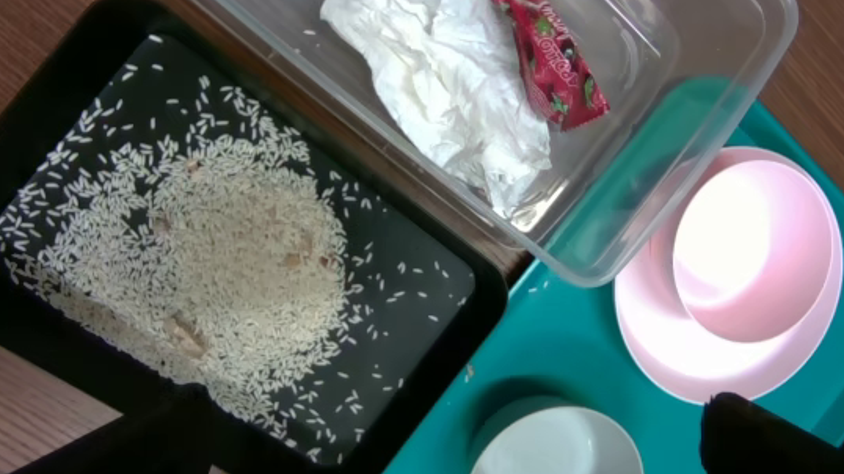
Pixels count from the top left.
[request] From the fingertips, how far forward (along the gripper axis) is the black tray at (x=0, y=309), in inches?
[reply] Roughly 6.5in
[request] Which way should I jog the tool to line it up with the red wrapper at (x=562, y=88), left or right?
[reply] Right
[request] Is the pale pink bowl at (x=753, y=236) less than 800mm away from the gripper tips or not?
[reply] Yes
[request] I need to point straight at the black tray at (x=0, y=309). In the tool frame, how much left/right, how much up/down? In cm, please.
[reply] Left 26.0cm / down 9.2cm
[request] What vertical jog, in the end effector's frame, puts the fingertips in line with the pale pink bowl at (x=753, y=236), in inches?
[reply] Down 3.8in
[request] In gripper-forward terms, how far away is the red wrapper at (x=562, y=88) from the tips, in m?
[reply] Roughly 0.224m
